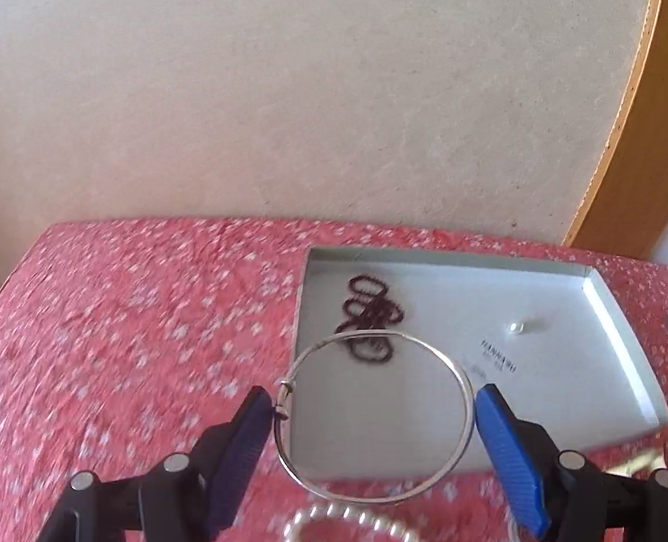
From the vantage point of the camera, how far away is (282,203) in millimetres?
389

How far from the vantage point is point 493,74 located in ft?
0.895

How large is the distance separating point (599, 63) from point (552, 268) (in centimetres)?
23.1

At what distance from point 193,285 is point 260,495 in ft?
0.649

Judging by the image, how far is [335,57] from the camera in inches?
11.00

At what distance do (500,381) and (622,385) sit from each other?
13.1cm

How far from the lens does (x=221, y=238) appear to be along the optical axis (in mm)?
366

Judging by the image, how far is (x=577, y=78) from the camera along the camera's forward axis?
0.254 m

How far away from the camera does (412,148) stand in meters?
0.336

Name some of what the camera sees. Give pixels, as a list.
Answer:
- big bangle [377,354]

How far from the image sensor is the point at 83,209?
0.395m

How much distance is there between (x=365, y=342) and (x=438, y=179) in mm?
199

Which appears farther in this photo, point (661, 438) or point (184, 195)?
point (184, 195)

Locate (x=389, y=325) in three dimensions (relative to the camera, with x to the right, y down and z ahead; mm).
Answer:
(44, 43, 278)

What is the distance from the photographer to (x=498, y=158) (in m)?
0.332

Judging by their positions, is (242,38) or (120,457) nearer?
(120,457)

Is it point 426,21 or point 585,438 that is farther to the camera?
point 426,21

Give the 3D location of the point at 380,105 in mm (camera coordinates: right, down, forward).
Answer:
(40, -158, 308)
